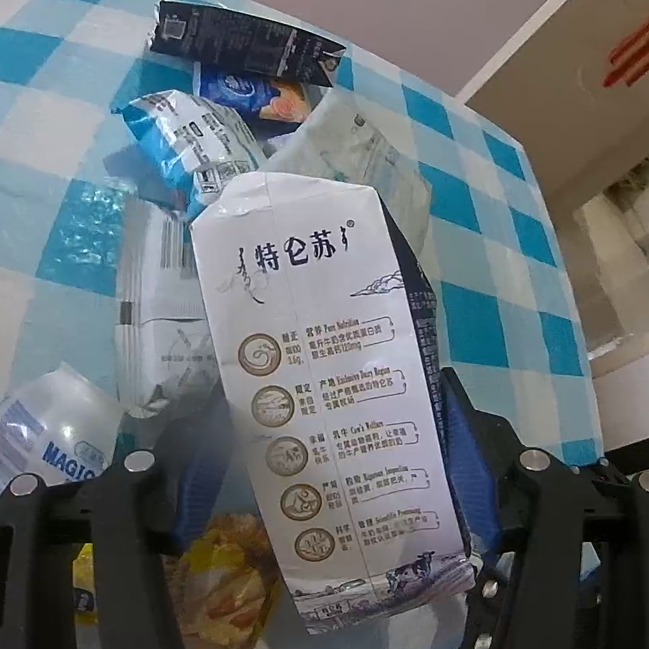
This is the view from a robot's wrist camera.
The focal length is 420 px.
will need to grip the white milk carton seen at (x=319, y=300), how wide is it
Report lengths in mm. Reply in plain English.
I'd say 57 mm.
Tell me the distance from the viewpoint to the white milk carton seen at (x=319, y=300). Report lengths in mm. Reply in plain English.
110 mm or so.
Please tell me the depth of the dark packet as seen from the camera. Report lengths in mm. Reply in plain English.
Its depth is about 221 mm.
